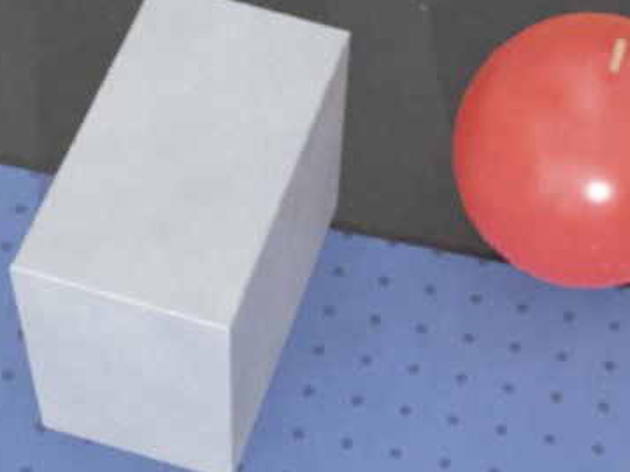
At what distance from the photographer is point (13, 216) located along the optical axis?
49.1cm

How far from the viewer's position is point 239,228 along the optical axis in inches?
15.60

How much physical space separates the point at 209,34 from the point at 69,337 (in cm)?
8.6

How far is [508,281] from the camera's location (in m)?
0.484

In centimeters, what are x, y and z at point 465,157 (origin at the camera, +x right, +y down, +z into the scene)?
(4.1, -2.2, 45.5)

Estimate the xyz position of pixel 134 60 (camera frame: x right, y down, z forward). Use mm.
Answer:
(-45, -44, 424)

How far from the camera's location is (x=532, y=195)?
0.438m

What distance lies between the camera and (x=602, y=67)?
43.8 cm

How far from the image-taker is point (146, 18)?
43.2cm

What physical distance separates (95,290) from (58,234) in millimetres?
18

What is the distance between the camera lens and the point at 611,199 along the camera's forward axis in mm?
432

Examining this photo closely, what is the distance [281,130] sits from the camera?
1.356 feet

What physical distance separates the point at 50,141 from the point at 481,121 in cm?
14.0
